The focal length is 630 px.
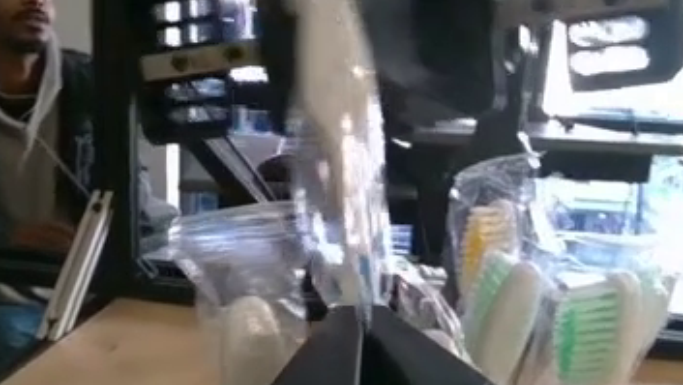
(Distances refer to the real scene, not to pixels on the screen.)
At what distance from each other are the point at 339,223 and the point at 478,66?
0.293 ft

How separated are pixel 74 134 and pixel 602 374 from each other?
1235mm

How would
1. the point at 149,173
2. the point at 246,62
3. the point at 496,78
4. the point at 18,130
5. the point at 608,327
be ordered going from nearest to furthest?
the point at 608,327
the point at 496,78
the point at 246,62
the point at 149,173
the point at 18,130

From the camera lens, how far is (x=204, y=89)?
0.23m

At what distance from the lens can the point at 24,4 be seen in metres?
1.06

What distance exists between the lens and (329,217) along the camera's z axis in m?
0.12

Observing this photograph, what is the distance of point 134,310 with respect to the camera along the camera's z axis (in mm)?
582

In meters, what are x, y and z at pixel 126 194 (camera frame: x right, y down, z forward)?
(-0.207, 0.002, 0.591)

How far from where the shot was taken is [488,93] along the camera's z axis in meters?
0.19

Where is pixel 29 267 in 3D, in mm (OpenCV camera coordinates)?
(-324, 78, 627)

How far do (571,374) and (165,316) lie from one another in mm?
478

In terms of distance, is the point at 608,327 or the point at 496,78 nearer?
the point at 608,327

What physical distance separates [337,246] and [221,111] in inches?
4.80

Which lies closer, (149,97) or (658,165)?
(149,97)

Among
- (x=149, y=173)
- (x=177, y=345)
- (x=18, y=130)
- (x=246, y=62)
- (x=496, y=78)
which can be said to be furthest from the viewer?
(x=18, y=130)

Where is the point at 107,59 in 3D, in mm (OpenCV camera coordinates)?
(-215, -122, 565)

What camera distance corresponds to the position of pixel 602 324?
162 mm

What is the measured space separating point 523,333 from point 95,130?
517 millimetres

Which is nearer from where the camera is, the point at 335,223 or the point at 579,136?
the point at 335,223

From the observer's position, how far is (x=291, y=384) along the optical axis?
0.237 ft

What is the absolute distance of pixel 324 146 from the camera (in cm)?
12.6

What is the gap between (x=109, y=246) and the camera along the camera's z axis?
596 millimetres

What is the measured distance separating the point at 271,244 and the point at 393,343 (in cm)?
5.0
